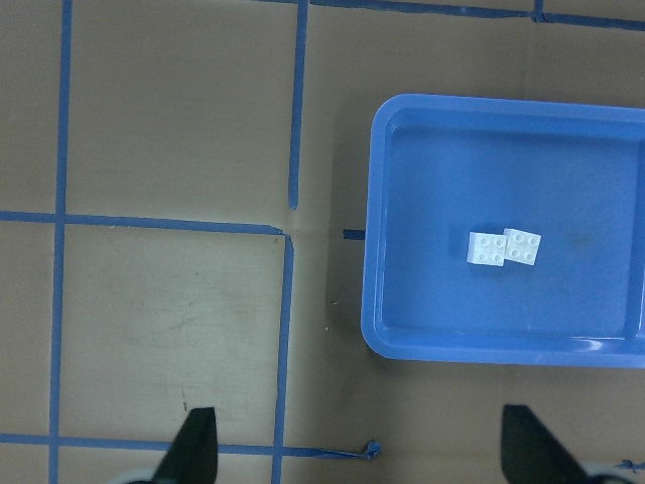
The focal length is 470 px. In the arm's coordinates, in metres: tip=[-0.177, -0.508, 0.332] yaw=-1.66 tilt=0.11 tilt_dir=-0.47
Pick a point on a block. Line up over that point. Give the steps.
Block: at (487, 247)
Going straight down, the gripper lands at: (327, 293)
Offset right in the picture ≈ 0.166 m
Offset up in the picture ≈ 0.046 m
Picture right, in the arm's axes = (cos(yaw), sin(yaw)) = (cos(-1.66), sin(-1.66)) = (-0.089, -0.996)
Picture up, in the arm's axes = (-sin(yaw), cos(yaw)) = (0.996, -0.089)
Move = offset right * picture right + offset up * picture up = 0.166 * (-0.089, -0.996) + 0.046 * (0.996, -0.089) = (0.031, -0.169) m
Target = tip + move = (-0.177, -0.508) + (0.031, -0.169) = (-0.146, -0.677) m
Distance to move = sqrt(0.031^2 + (-0.169)^2) = 0.172 m
Lined up before the move (within 0.02 m)? 0.172 >= 0.02, so no
